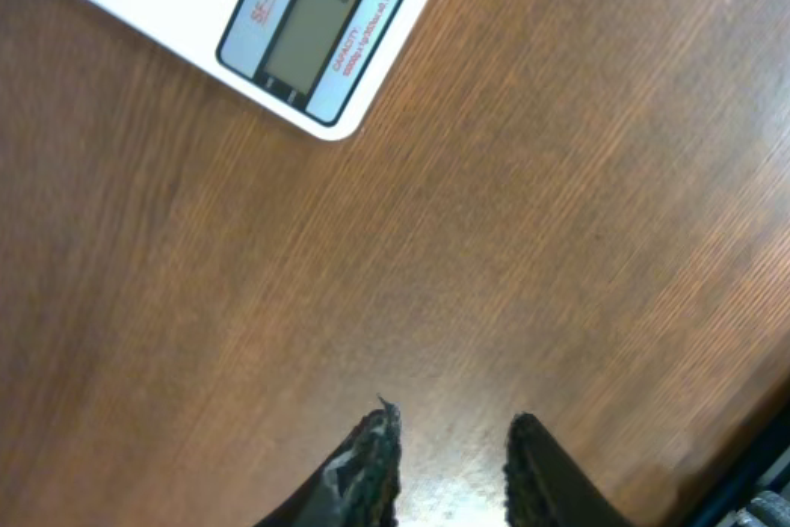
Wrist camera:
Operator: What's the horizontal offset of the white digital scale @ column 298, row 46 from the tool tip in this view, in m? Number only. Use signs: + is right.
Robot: -0.068
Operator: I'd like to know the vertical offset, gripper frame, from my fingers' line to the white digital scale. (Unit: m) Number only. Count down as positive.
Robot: -0.064
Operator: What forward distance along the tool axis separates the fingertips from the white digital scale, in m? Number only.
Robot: 0.152
